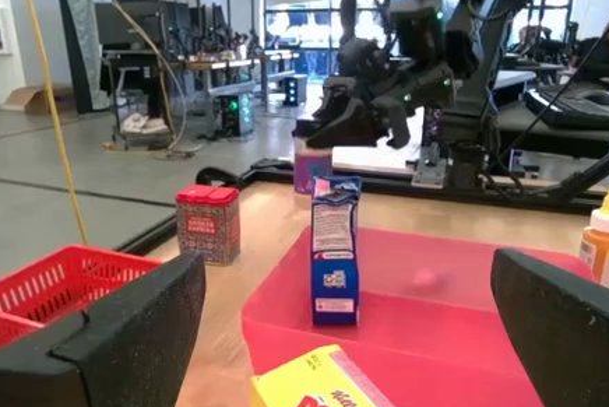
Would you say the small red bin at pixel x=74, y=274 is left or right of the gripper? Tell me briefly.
left

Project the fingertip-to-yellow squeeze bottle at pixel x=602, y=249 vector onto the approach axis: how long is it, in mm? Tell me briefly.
275 mm.

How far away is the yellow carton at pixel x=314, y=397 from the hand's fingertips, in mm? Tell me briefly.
About 77 mm.

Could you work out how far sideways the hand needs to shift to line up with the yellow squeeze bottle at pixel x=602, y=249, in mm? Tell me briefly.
Maybe 266 mm right.

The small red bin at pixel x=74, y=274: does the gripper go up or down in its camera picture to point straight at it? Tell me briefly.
Looks like down.

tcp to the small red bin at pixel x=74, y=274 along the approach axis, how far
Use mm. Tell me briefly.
272 mm more.

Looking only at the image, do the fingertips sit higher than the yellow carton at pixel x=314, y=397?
Yes.

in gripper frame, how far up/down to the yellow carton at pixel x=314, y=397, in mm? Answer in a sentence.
Go 71 mm down.

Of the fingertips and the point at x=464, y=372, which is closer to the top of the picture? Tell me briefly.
The fingertips are nearer the top of the picture than the point at x=464, y=372.

